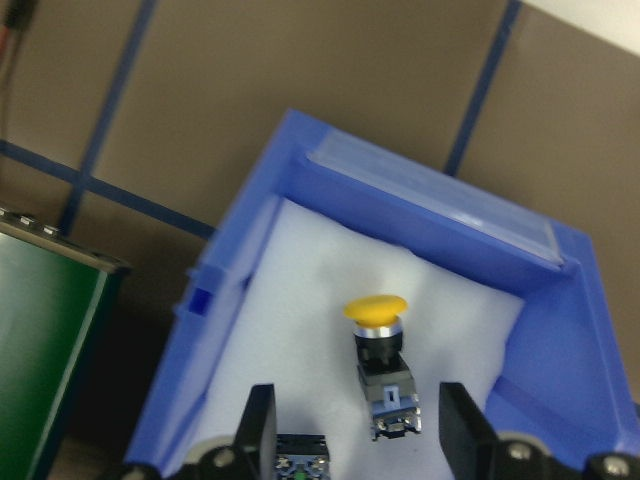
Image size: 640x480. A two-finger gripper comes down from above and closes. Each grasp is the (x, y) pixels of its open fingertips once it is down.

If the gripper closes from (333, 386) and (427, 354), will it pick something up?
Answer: Yes

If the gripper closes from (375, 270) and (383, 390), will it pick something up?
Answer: No

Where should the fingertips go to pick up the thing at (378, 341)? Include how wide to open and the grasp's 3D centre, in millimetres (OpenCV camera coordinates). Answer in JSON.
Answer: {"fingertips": [[339, 367], [417, 351]], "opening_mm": 50, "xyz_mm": [36, 75, 293]}

